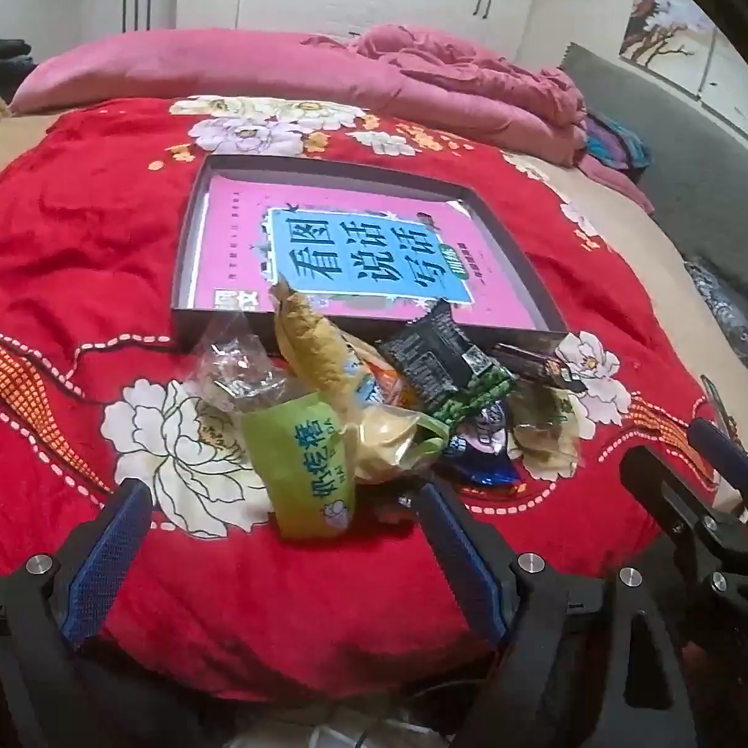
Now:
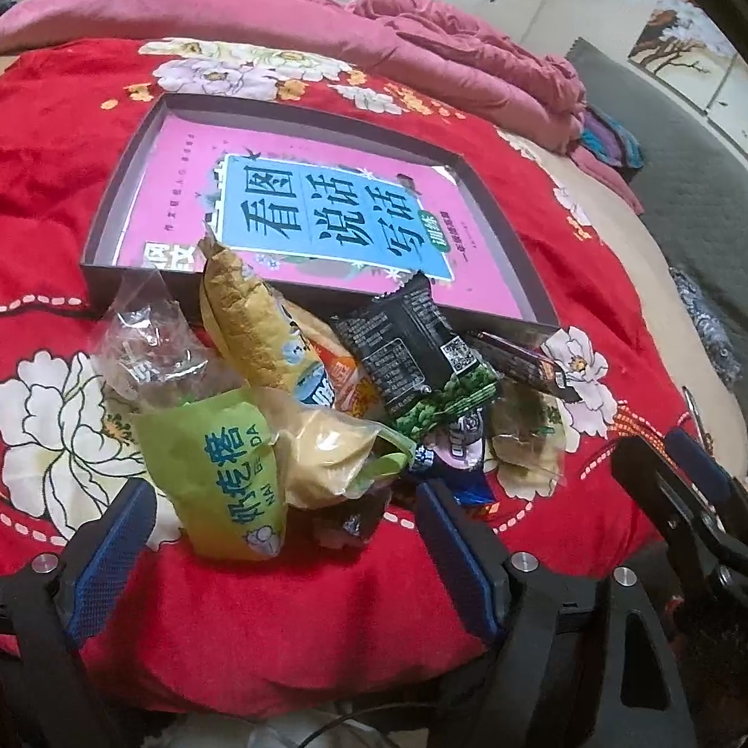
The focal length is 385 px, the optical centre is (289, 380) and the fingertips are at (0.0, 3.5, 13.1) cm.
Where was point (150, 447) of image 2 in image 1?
[253, 440]
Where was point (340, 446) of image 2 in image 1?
[393, 429]
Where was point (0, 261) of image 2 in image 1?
[91, 307]
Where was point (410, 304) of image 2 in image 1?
[436, 325]
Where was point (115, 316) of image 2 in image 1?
[209, 347]
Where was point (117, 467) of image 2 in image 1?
[214, 467]
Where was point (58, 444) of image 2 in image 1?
[163, 451]
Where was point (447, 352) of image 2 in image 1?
[467, 358]
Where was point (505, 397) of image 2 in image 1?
[523, 395]
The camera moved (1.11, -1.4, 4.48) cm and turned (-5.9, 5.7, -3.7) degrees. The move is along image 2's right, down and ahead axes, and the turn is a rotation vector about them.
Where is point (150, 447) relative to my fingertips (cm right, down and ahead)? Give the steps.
Same point in image 1: (253, 440)
Lens distortion: too large to triangulate
Depth ~ 11.3 cm
Right of the camera ~ -4.3 cm
Down from the camera ~ 2.1 cm
Offset = (right, down, depth) - fingertips = (-4.3, 2.1, 11.3) - (0.0, 3.5, 13.1) = (-4.3, -1.4, -1.8) cm
Is that point where the fingertips would close? maybe
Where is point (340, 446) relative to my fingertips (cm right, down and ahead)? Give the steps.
Same point in image 1: (393, 429)
Lens distortion: small
With the camera's turn undone = (393, 429) rotated by (5.9, -5.7, 3.7) degrees = (350, 394)
Shift in y = 394 - 446 = -52 px
Pixels from centre = 394 - 380 = 14 px
Depth = (focal length * move down - pixels from centre * move ahead) / shift = (385 * (-1.4) - 14 * 4.48) / (-52) = (-539 - 62.72) / (-52) = -601.72 / (-52) = 11.6 cm
Right of the camera = (x - centre x) * depth / focal length = (340 - 289) * 11.6 / 385 = 1.5 cm
Down from the camera = (y - centre y) * depth / focal length = (446 - 380) * 11.6 / 385 = 2.0 cm
Offset = (right, down, depth) - fingertips = (1.5, 2.0, 11.6) - (0.0, 3.5, 13.1) = (1.5, -1.5, -1.5) cm
Is that point where the fingertips would close? maybe
